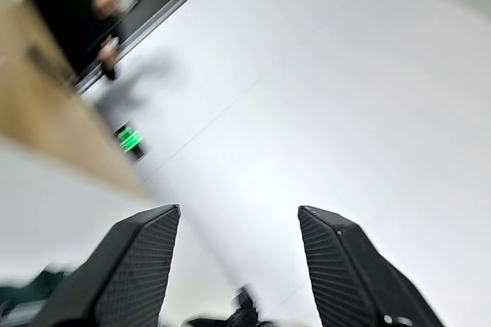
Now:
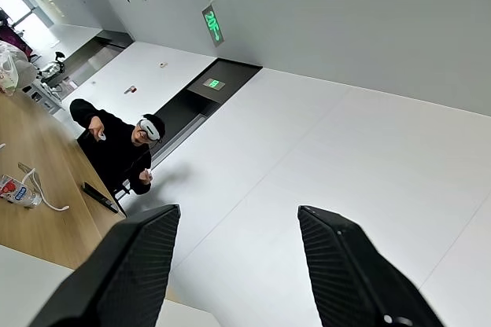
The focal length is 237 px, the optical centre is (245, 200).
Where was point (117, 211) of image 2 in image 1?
[73, 90]
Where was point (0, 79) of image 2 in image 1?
out of view
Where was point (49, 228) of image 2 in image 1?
out of view
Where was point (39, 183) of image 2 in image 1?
out of view
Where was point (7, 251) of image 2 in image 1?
out of view
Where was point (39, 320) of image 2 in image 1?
on the gripper
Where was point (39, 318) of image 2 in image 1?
on the gripper
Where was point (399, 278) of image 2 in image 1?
on the gripper
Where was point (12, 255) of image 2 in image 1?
out of view
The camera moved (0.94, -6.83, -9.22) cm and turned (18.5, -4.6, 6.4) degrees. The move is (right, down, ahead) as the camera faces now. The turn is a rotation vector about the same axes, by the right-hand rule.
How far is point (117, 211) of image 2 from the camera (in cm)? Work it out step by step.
Same point in image 1: (73, 90)
Lens distortion: small
Corrected for the turn = (73, 90) rotated by (-18.5, 4.6, -6.4) degrees = (106, 192)
Disparity in y = 192 − 211 = -19 px
Pixels from centre = 192 − 200 = -8 px
Depth = (focal length × move down − pixels from centre × move ahead) ÷ disparity = (237 × (-6.83) − (-8) × (-9.22)) ÷ (-19) = (-1618.71 − 73.76) ÷ (-19) = -1692.47 ÷ (-19) = 89.1 cm
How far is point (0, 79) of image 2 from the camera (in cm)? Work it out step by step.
Same point in image 1: out of view, so can't triangulate
Depth ≈ 92.0 cm
